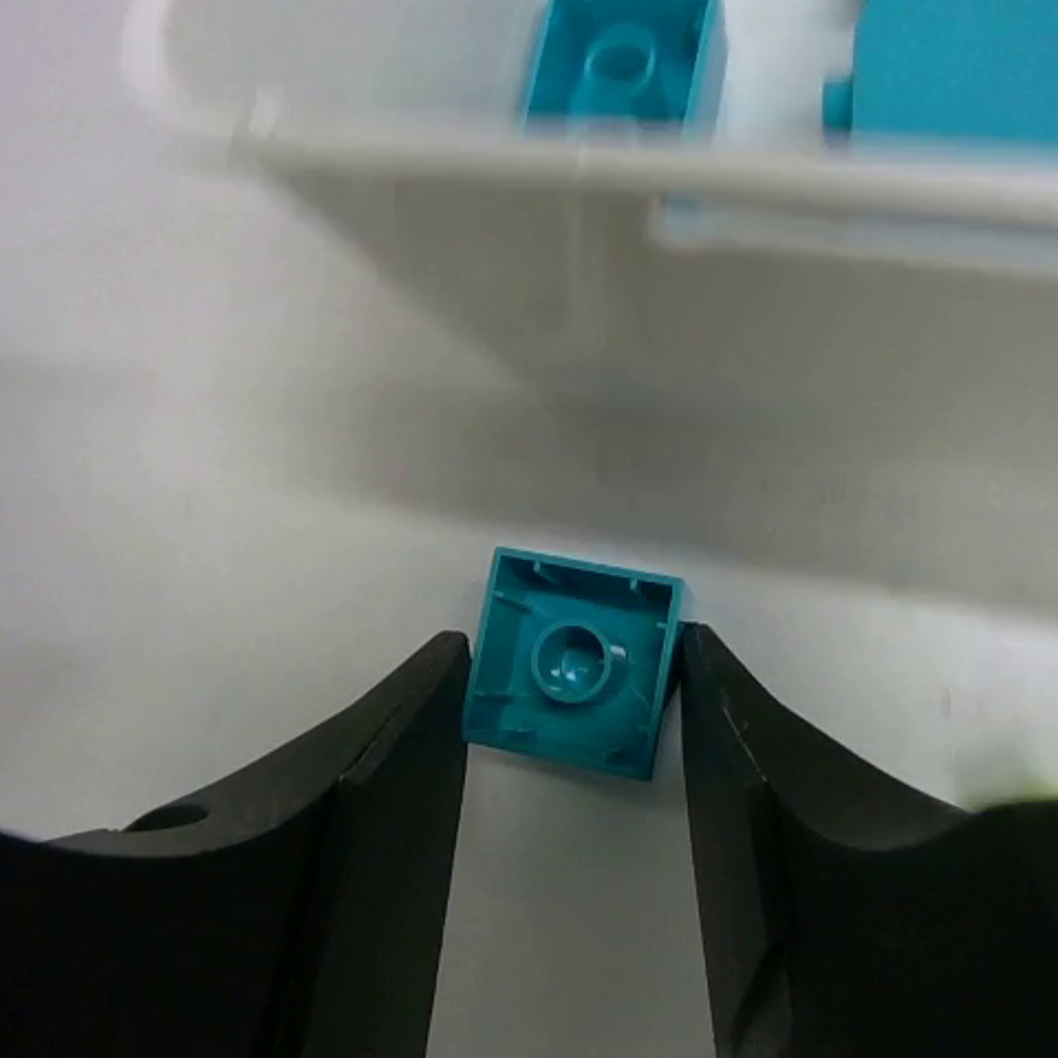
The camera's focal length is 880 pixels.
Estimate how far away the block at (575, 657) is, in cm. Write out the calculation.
Real size ≈ 3.0 cm
Endpoints: (556, 761), (592, 566)
Size in the image = √((592 - 556)² + (761 - 566)²) = 198 px
Depth = focal length × real size / size in the image = 880 × 3.0 / 198 = 13.3 cm
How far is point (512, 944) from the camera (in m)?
0.15
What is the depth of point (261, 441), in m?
0.18
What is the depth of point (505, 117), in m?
0.18
